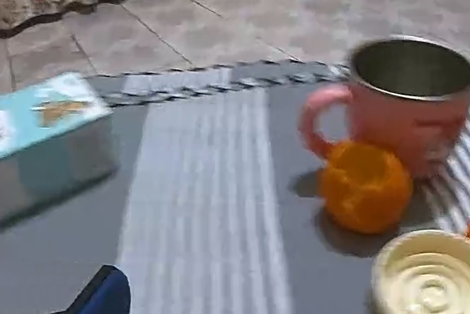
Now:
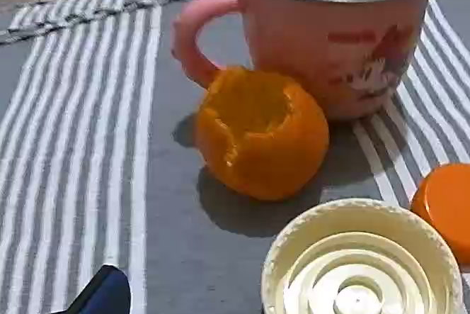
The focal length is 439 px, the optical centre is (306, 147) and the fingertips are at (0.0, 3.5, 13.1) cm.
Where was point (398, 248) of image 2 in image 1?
[459, 263]
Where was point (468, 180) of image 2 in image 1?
out of view
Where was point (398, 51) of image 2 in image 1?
[457, 134]
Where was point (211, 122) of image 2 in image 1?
[338, 178]
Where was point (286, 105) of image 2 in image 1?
[385, 168]
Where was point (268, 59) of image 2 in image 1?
[368, 136]
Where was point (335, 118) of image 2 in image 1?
[416, 178]
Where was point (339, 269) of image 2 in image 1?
[420, 277]
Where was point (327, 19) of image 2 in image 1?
[413, 111]
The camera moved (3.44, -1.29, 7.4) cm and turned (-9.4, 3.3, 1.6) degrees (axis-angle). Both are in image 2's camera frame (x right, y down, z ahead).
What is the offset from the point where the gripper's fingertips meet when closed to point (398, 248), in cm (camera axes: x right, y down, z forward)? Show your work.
In image 1: (459, 263)
Lens distortion: too large to triangulate
Depth ≈ 13.9 cm
Right of the camera = (x − centre x) × depth ÷ focal length = (398 − 306) × 13.9 ÷ 439 = 2.9 cm
Down from the camera = (y − centre y) × depth ÷ focal length = (248 − 147) × 13.9 ÷ 439 = 3.2 cm
From the fingertips = (right, down, depth) − fingertips = (2.9, 3.2, 13.9) − (0.0, 3.5, 13.1) = (2.9, -0.3, 0.8) cm
Would closing now pinch that exact spot? maybe
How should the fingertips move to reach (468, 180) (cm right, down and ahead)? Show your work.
In image 1: out of view, so can't triangulate
Depth ≈ 16.1 cm
Right of the camera ≈ 6.3 cm
Down from the camera ≈ 1.3 cm
From the fingertips = (right, down, depth) − fingertips = (6.3, 1.3, 16.1) − (0.0, 3.5, 13.1) = (6.3, -2.2, 3.0) cm
Would closing now pinch that exact spot? no
